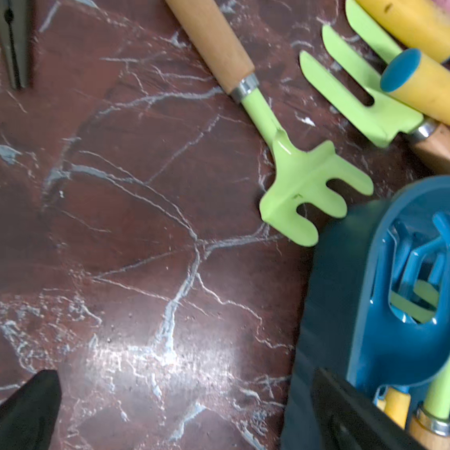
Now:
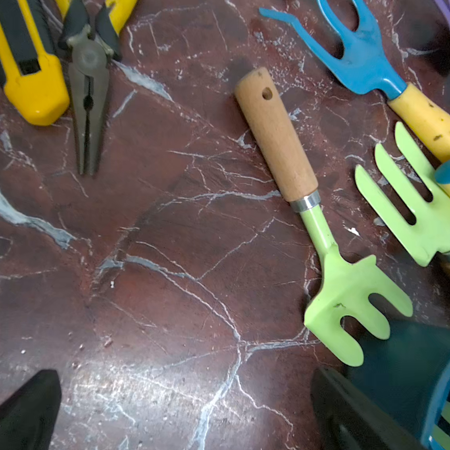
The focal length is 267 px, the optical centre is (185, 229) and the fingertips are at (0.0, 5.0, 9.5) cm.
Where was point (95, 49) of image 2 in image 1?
out of view
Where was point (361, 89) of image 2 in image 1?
out of view
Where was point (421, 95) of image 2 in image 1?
out of view
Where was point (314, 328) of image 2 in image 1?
[271, 220]
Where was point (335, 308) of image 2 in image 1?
[293, 199]
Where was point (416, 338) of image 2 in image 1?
[374, 211]
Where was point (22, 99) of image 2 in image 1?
out of view
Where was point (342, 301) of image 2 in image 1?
[300, 191]
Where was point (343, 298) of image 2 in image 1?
[301, 189]
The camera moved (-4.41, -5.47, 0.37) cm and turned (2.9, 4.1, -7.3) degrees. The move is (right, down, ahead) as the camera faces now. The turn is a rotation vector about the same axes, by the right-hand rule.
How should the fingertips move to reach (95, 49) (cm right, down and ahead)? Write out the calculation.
Match in image 1: out of view, so can't triangulate
Estimated depth ≈ 14.9 cm
Right of the camera ≈ -5.0 cm
Down from the camera ≈ -9.4 cm
From the fingertips = (right, down, depth) − fingertips = (-5.0, -9.4, 14.9) − (0.0, 5.0, 9.5) = (-5.0, -14.4, 5.4) cm
Would closing now pinch that exact spot? no
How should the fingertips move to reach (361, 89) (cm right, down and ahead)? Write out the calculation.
Match in image 1: out of view, so can't triangulate
Estimated depth ≈ 19.4 cm
Right of the camera ≈ 12.8 cm
Down from the camera ≈ -9.6 cm
From the fingertips = (right, down, depth) − fingertips = (12.8, -9.6, 19.4) − (0.0, 5.0, 9.5) = (12.8, -14.6, 9.9) cm
Would closing now pinch that exact spot? no
